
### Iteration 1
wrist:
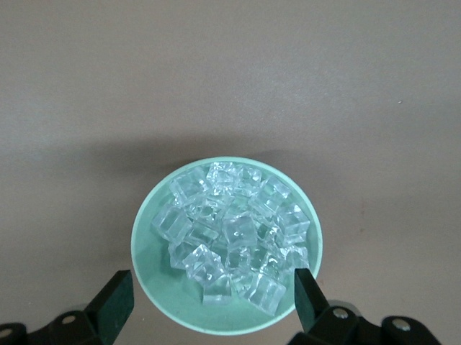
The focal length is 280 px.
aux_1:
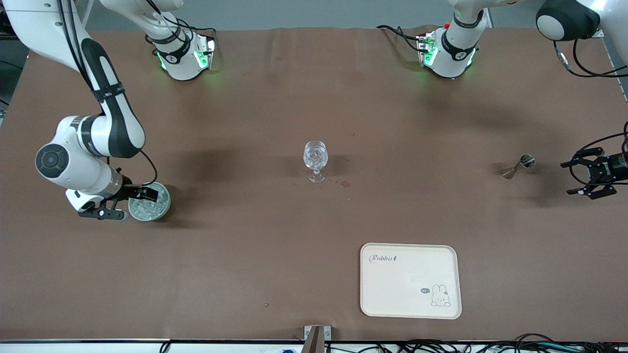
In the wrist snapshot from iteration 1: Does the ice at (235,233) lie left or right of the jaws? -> right

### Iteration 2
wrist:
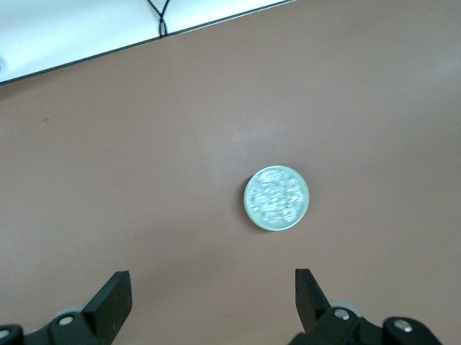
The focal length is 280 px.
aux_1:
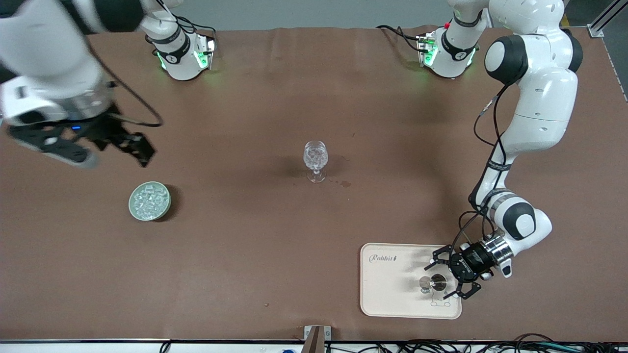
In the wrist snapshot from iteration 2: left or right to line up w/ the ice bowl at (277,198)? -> right
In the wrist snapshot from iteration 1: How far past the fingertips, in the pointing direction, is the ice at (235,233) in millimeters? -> 46 mm
